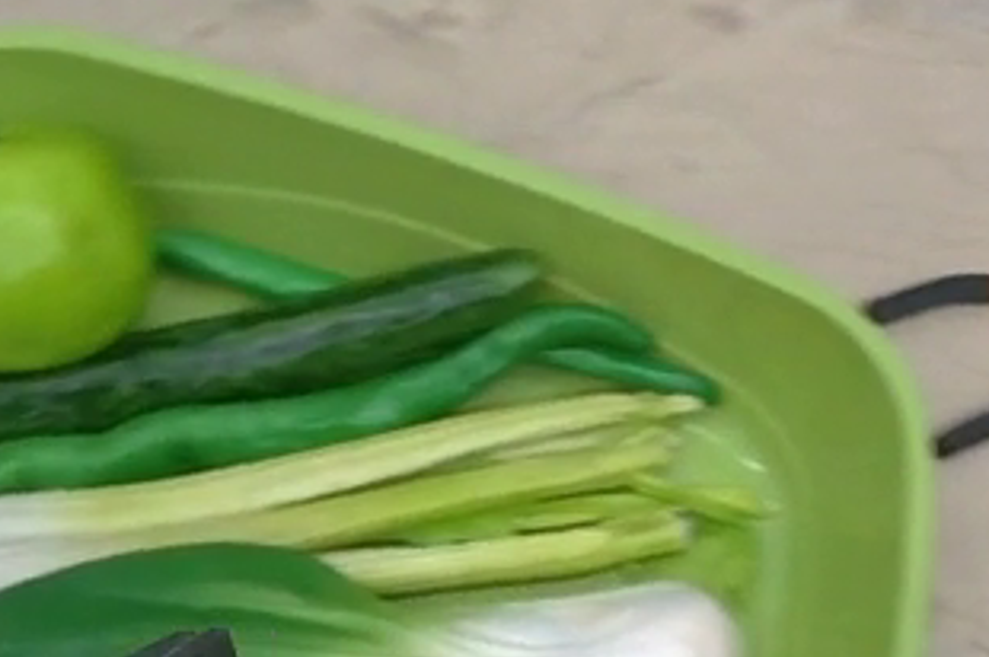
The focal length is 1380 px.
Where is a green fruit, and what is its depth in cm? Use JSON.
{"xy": [17, 228], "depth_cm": 40.2}
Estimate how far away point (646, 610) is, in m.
0.43
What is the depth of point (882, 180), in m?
0.58
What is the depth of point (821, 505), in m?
0.49
